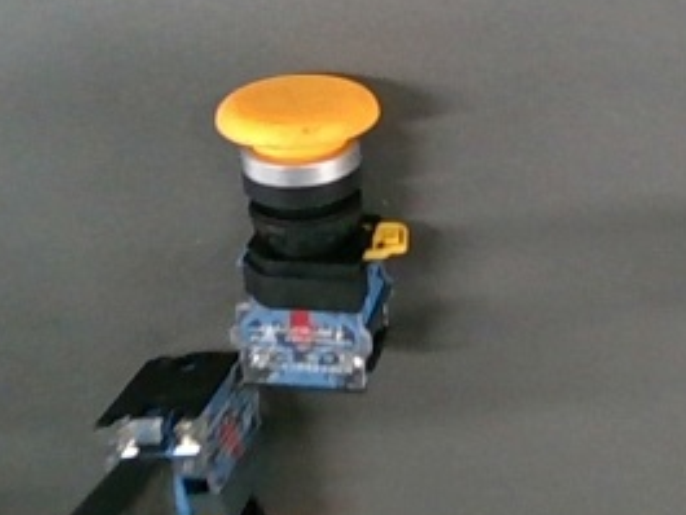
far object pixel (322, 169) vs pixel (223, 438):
pixel (223, 438)
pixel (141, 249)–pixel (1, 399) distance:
8 centimetres
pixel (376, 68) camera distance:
26 centimetres
